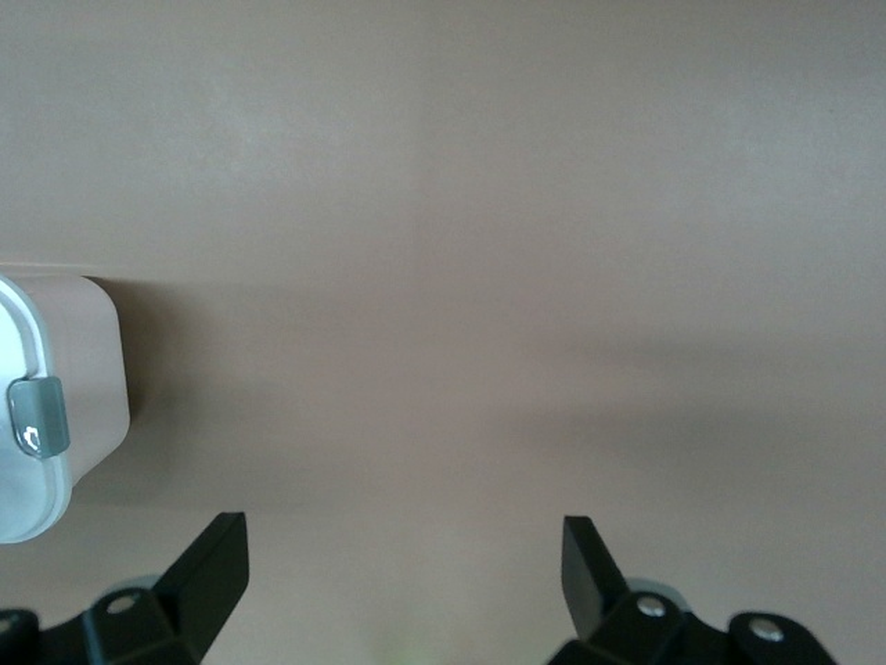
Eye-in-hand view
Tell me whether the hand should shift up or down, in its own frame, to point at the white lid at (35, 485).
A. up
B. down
B
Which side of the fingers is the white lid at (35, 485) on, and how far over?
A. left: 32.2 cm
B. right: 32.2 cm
A
